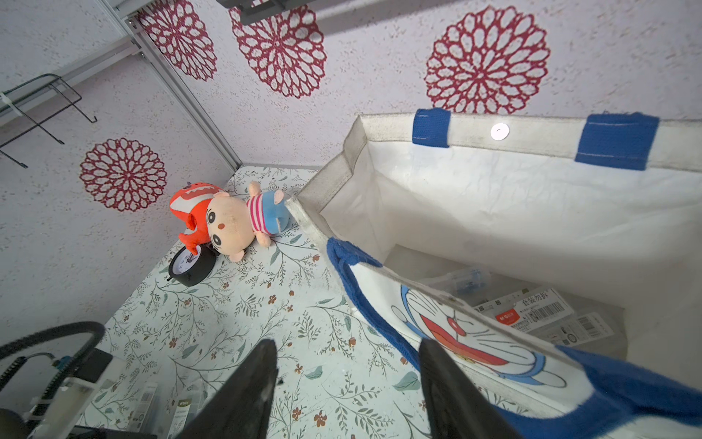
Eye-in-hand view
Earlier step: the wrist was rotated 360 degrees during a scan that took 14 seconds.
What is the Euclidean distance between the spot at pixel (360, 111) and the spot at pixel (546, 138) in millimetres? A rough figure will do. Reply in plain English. Measured in 3D, the distance from the spot at pixel (360, 111) to the spot at pixel (546, 138) is 374mm.
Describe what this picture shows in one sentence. A gripper is above a patterned surface beside an open white fabric container with packages inside, with soft toys and a small black round object in the corner.
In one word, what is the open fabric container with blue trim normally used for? Storage
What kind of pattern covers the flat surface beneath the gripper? It has a pattern of leafy sprigs and small flowers on white.
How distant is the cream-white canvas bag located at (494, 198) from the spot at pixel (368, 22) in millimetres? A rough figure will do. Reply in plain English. Measured in 3D, the distance from the spot at pixel (368, 22) to the cream-white canvas bag located at (494, 198) is 332mm.
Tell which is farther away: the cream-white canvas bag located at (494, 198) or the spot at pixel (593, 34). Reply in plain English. Between the cream-white canvas bag located at (494, 198) and the spot at pixel (593, 34), the greater distance from the camera belongs to the spot at pixel (593, 34).
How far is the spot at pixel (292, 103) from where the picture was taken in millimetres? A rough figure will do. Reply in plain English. Measured from the camera, the spot at pixel (292, 103) is 580mm away.
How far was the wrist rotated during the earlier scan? 360 degrees
